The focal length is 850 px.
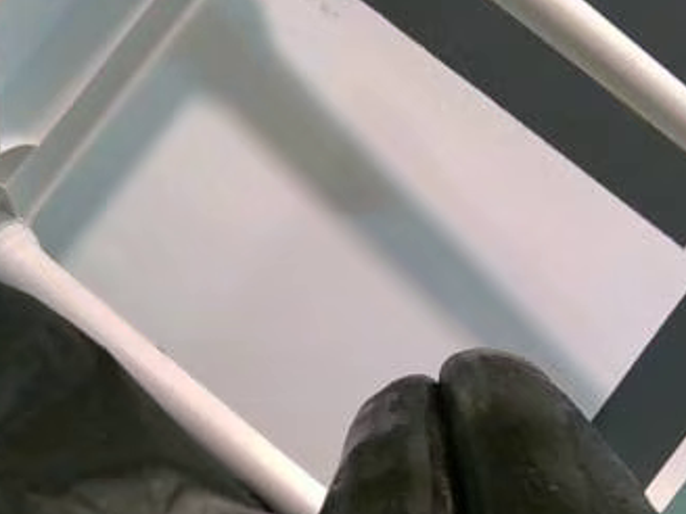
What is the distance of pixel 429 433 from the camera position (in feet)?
0.25

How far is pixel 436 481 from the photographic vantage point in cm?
7.0

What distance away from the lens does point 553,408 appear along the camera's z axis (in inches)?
2.95

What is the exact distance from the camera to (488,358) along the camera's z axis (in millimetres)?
88

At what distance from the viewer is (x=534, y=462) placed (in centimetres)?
6.5

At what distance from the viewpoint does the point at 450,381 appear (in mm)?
84

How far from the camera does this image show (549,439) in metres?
0.07
